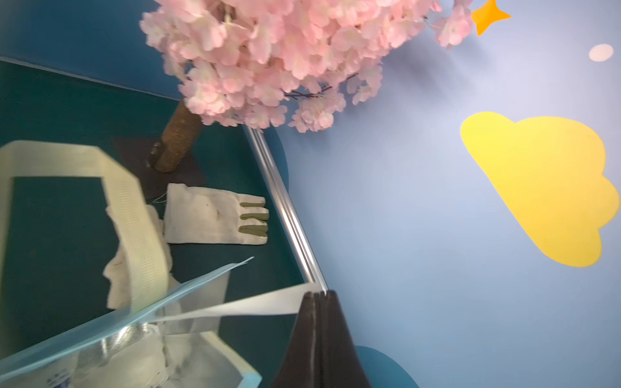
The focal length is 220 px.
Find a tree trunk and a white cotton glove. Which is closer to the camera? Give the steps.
Tree trunk: pixel (184, 127), depth: about 41.4 cm
White cotton glove: pixel (208, 216), depth: about 50.5 cm
Comparison: 41.4 < 50.5
Answer: tree trunk
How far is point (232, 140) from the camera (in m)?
0.707
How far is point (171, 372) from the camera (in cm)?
25.8
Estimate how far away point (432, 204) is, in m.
0.423
